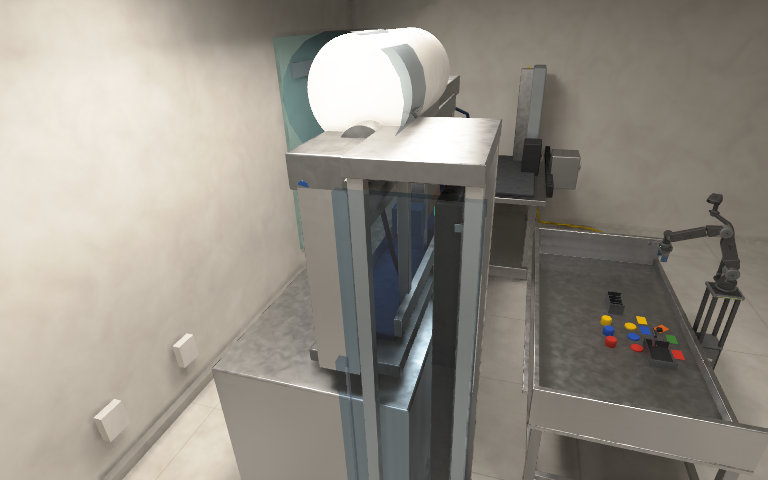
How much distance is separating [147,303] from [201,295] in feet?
1.853

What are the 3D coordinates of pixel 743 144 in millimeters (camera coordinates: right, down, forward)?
(4323, -1148, 5316)

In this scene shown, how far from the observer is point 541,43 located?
548.8 centimetres

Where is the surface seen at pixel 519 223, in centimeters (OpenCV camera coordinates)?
(184.2, -22.4, 601.1)

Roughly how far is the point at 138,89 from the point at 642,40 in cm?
533.2

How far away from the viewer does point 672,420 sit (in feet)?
7.015

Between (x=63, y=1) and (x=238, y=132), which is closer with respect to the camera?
(x=63, y=1)

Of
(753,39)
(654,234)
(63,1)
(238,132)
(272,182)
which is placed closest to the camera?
(63,1)

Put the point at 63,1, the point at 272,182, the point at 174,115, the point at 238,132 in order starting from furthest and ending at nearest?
1. the point at 272,182
2. the point at 238,132
3. the point at 174,115
4. the point at 63,1

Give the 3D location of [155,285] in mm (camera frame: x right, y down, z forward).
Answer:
(-1644, 327, 3181)

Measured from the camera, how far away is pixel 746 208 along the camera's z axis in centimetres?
560.2

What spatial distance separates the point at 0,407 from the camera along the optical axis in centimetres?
227.1

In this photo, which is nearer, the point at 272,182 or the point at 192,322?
the point at 192,322

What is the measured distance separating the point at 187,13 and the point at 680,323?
4165 millimetres

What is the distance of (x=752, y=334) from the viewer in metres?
4.084

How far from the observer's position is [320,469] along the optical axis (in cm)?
223.9

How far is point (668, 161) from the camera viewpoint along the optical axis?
5635mm

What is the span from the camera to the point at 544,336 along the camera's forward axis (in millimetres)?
3081

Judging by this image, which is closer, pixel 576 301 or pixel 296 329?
pixel 296 329

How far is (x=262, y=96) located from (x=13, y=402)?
301.8cm

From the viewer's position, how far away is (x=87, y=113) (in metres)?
2.555

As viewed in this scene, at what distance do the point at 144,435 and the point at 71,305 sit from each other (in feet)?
3.944

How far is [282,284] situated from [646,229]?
4.918 metres
